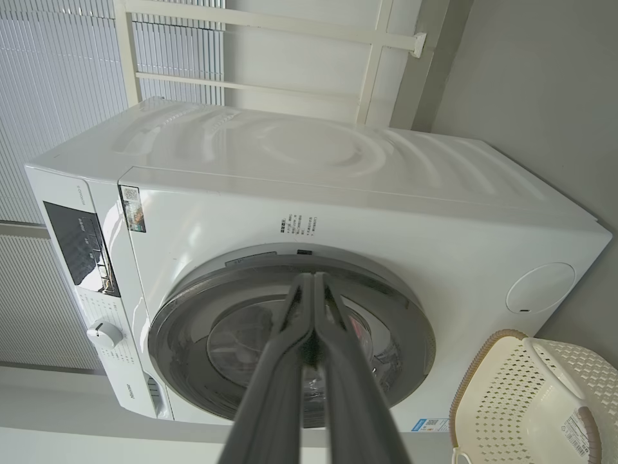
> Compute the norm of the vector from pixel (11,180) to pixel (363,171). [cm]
About 172.5 cm
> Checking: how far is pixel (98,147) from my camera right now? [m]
About 0.471 m
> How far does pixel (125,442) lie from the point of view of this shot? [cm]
About 176.4 cm
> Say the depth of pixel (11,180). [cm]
About 141.6 cm
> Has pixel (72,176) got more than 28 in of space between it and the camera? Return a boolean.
False
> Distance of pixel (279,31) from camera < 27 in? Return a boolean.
False
